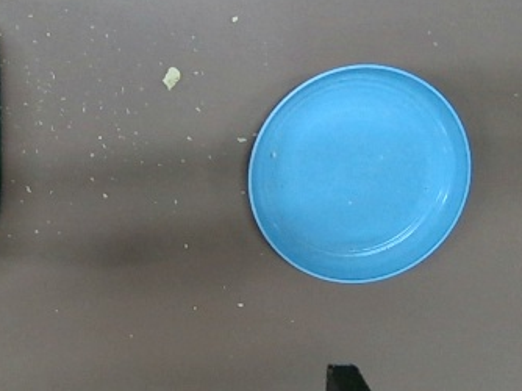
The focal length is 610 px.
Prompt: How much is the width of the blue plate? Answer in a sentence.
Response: I'd say 19.8 centimetres.

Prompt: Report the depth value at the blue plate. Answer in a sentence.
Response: It's 55.1 centimetres away.

